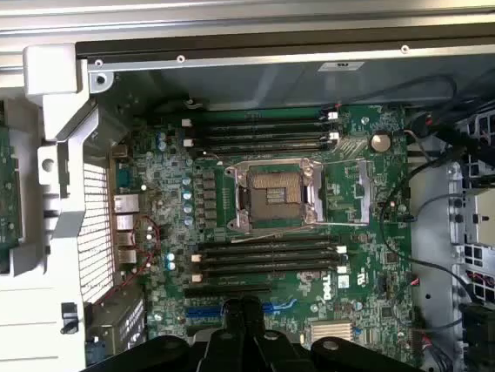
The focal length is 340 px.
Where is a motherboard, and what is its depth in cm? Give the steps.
Location: (260, 203)
Opposite edges: (117, 243), (410, 233)
Size in pixels = sqrt((410 - 117)^2 + (243 - 233)^2) = 293 px
Actual size: about 30.6 cm
Depth = focal length * actual size / size in pixels = 340 * 30.6 / 293 = 35.5 cm
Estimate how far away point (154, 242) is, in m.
0.361
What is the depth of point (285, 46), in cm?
20.8
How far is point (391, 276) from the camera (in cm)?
36.2
